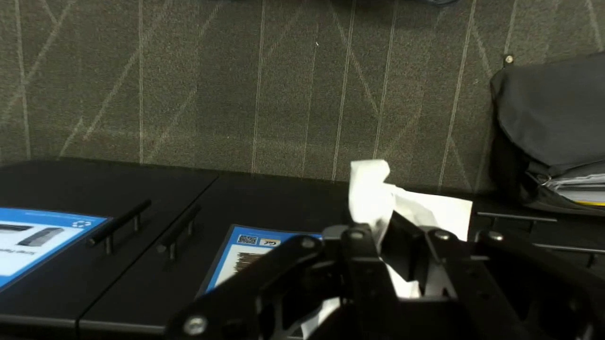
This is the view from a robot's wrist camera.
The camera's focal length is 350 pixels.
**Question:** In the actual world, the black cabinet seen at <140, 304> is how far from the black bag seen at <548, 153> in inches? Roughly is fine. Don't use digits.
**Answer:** Thirty-five inches.

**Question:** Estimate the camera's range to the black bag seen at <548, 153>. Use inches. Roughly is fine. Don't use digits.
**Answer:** Thirty-two inches.

